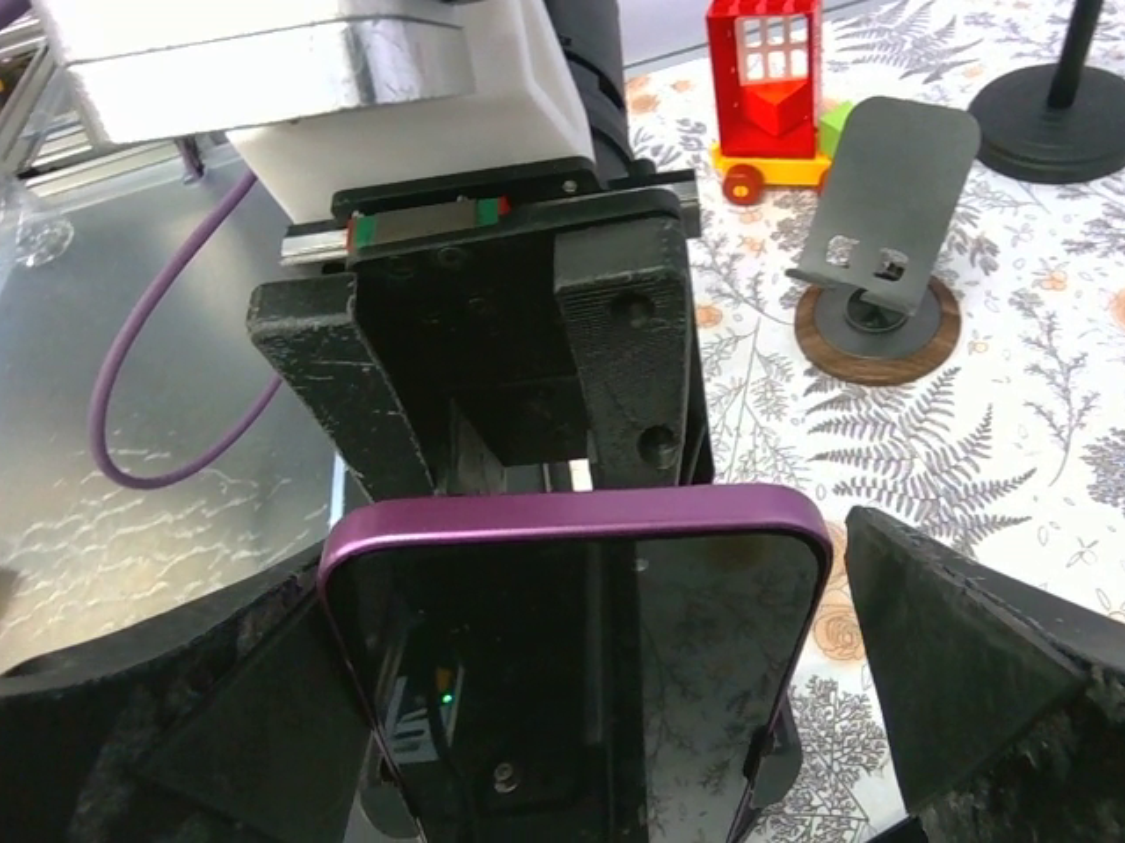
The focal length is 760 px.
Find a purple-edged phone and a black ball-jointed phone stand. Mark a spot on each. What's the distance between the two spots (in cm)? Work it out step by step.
Purple-edged phone: at (570, 627), depth ≈ 11.4 cm
Black ball-jointed phone stand: at (1060, 115), depth ≈ 49.4 cm
Offset across the image ≈ 37.5 cm
Depth offset = 49.4 - 11.4 = 38.0 cm
Total distance = √(offset across the image² + depth offset²) = √(37.5² + 38.0²) = 53.4 cm
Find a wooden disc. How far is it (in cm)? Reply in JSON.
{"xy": [869, 373], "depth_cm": 42.6}
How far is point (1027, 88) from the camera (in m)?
0.515
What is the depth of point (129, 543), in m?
0.469
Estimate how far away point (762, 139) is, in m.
0.511
